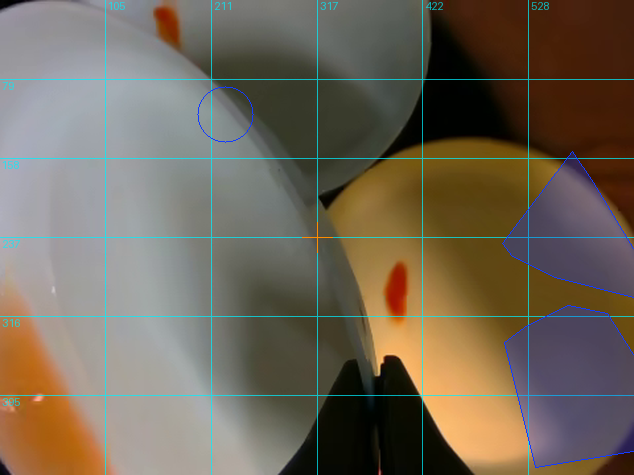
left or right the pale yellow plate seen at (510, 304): Right.
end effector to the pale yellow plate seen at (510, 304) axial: 13.8cm.
